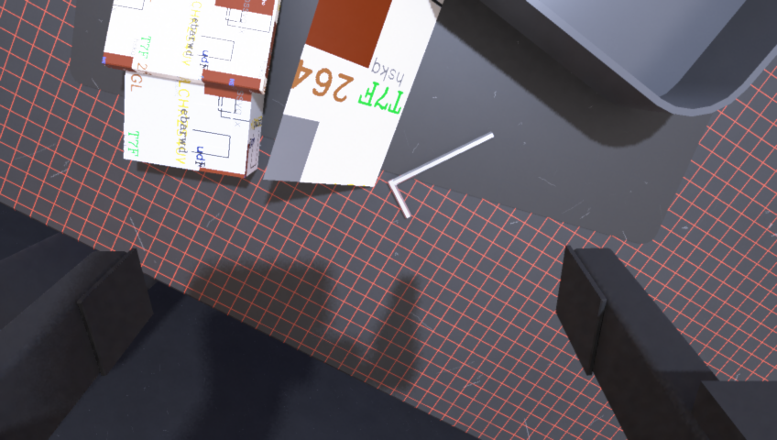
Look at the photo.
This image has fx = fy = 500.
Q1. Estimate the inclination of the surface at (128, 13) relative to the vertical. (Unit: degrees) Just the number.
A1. 70

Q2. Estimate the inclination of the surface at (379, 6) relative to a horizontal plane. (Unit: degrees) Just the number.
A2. 53

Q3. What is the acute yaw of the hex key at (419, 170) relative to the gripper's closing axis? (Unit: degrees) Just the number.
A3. 26

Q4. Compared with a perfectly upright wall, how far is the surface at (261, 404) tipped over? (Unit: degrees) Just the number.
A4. 0

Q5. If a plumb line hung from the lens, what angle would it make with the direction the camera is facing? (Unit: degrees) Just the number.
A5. 16

